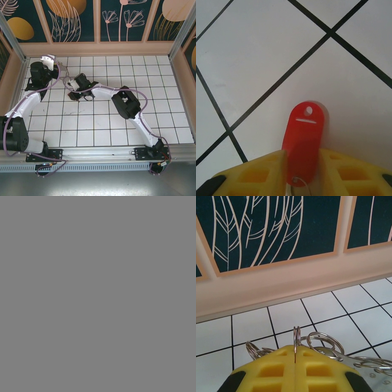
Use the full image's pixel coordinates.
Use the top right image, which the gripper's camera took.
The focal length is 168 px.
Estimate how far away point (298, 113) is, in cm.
10.1
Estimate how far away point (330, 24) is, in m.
0.111
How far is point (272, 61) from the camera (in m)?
0.122
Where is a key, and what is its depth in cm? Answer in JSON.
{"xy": [305, 138], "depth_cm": 9.6}
